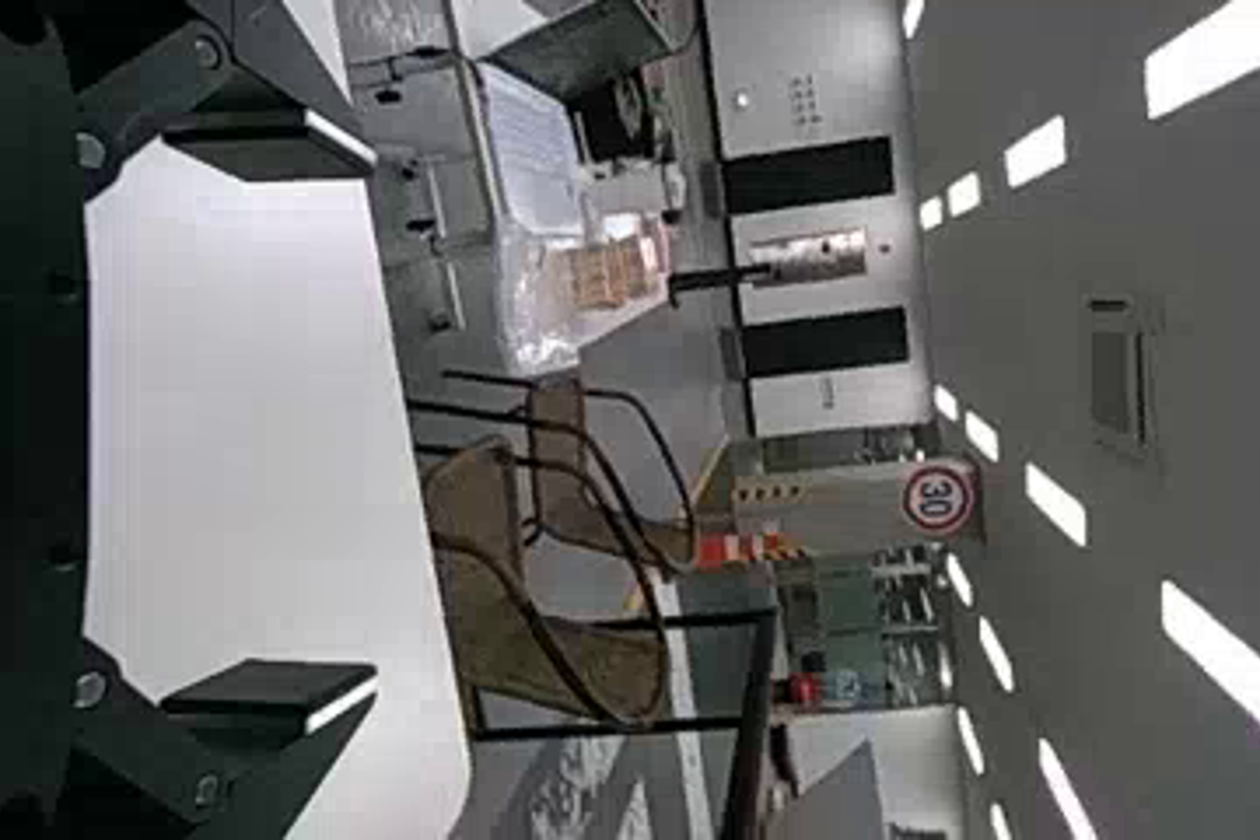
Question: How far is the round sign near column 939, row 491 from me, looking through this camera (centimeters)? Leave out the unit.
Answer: 485.4

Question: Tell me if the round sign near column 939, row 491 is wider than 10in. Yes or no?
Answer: yes

